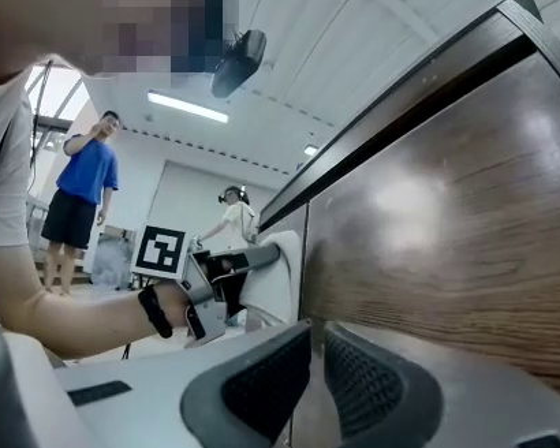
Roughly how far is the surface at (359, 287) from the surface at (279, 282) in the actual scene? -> approx. 12.3 cm
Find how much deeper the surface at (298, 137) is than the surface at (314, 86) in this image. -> approx. 109.1 cm
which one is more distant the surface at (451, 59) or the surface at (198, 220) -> the surface at (198, 220)
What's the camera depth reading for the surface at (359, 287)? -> approx. 21.3 cm
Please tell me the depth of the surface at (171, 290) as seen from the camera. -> approx. 23.8 cm
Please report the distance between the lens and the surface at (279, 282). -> approx. 29.6 cm
